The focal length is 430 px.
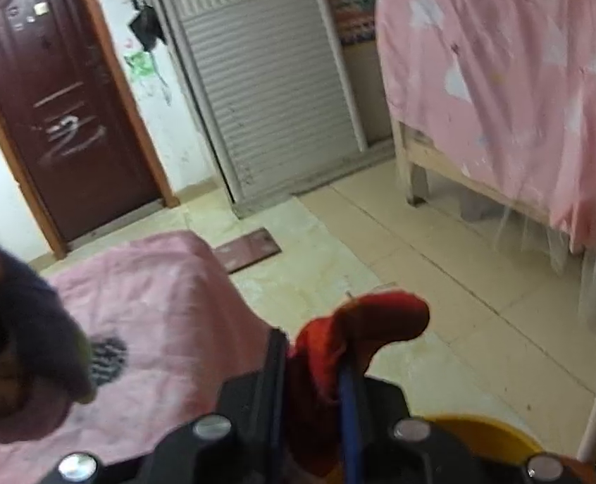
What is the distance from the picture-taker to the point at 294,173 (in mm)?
2262

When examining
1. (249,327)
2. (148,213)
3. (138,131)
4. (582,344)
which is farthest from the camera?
(148,213)

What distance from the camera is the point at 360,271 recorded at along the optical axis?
156.9 centimetres

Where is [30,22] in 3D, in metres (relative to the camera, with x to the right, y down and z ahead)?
(-1.645, -1.345, 2.038)

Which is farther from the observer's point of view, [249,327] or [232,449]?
[249,327]

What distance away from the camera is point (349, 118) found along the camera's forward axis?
2.22 metres

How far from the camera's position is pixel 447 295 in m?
1.32

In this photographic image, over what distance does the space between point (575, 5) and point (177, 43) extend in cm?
161.1

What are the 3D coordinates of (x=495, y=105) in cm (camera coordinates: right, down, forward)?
(58.6, -40.9, 115.3)

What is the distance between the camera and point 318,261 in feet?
5.61

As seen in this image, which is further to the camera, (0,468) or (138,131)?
(138,131)

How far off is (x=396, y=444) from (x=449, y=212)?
1.76 metres

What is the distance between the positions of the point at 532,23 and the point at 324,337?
1220 mm

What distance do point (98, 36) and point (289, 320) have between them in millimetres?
1986

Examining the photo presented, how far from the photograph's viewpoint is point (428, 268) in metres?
1.46

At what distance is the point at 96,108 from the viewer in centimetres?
240.4

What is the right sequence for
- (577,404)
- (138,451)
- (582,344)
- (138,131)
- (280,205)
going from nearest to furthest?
(138,451), (577,404), (582,344), (280,205), (138,131)

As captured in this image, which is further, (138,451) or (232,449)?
(138,451)

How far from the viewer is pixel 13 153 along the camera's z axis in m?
2.23

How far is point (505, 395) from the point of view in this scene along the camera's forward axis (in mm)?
947

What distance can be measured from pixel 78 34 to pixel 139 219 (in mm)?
1263

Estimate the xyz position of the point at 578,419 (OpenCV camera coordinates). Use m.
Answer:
(0.661, 0.420, 0.805)

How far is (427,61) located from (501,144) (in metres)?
0.40
